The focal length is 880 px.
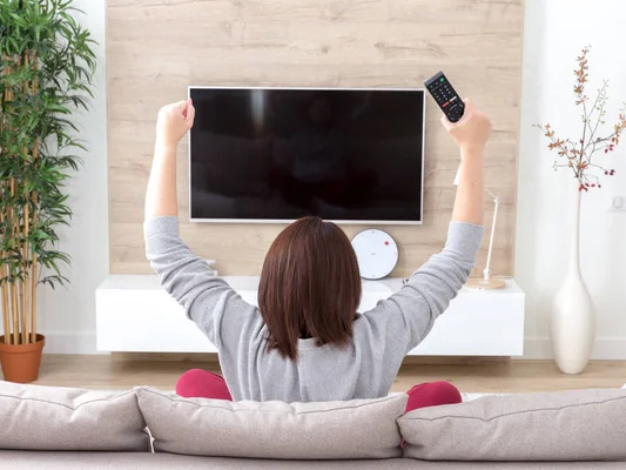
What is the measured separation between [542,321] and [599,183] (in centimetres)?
80

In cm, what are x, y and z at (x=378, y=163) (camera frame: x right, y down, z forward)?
(34, -37, 454)

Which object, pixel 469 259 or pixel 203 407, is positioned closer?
pixel 203 407

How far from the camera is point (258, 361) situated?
182 cm

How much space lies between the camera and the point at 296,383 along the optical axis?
1.81 metres

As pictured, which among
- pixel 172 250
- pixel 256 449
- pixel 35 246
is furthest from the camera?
pixel 35 246

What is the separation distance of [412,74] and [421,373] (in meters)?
1.55

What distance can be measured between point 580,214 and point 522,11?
1.11 m

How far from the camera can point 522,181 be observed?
184 inches

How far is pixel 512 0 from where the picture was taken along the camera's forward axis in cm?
447

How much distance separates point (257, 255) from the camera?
467cm

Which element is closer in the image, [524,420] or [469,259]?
[524,420]

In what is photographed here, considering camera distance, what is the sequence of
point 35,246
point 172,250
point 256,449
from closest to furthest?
point 256,449 < point 172,250 < point 35,246

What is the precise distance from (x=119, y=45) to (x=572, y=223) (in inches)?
98.4

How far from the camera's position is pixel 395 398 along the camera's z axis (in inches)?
61.7

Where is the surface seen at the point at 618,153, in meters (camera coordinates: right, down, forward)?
(1.60, -0.43, 4.63)

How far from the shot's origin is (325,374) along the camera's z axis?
179 centimetres

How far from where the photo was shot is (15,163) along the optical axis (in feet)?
13.7

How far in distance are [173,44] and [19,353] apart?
5.73ft

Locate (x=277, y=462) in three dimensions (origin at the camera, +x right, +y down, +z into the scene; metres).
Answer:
(-0.06, 0.40, 1.53)

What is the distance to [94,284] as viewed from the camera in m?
4.76

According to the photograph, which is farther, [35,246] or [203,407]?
[35,246]

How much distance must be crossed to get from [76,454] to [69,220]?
3.29 m
